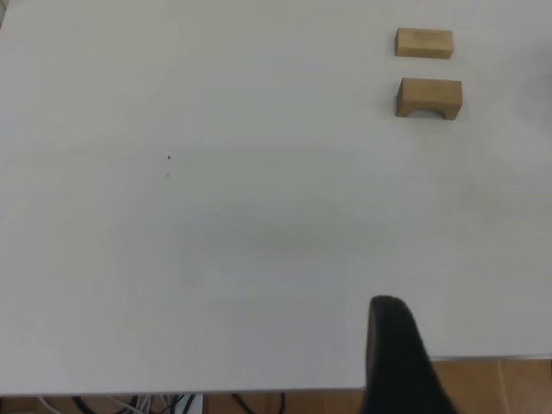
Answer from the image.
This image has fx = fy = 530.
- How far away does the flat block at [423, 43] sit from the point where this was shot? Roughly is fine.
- 23 inches or so.
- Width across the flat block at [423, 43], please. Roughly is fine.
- Around 1 inch across.
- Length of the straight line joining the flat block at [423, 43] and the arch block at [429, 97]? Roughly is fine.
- Estimated: 3 inches.
